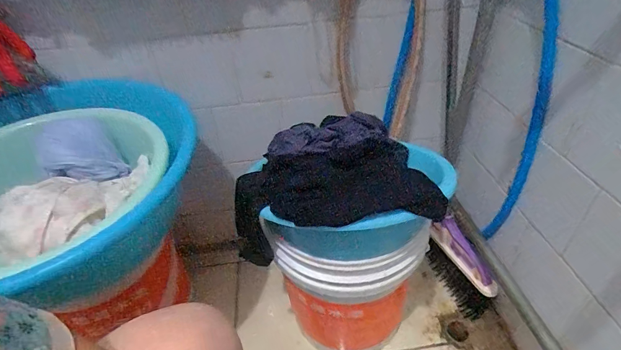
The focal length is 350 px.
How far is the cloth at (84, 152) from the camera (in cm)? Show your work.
Edge pixels: (40, 166), (129, 166)
Actual size ≈ 15.6 cm
Size in pixels = 129 - 40 = 89 px
Distance = focal length × actual size / size in pixels = 350 × 15.6 / 89 = 61.3 cm
